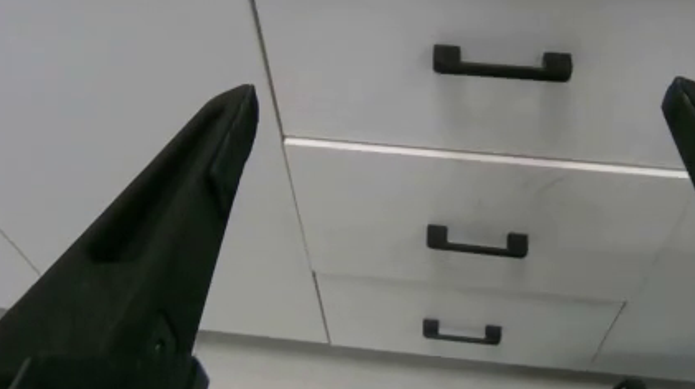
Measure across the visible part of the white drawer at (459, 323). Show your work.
Real span ≈ 36.0 cm
Edges: (324, 310), (603, 337)
Span in pixels = √((603 − 324)² + (337 − 310)²) = 280 px
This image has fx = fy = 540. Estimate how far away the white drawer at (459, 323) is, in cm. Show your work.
Distance = focal length × real span / span in pixels = 540 × 36.0 / 280 = 69.4 cm
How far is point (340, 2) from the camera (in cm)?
39.1
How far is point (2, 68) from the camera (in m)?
0.464
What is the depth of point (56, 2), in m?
0.411
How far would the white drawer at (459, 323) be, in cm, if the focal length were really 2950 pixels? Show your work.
Distance = focal length × real span / span in pixels = 2950 × 36.0 / 280 = 379.3 cm
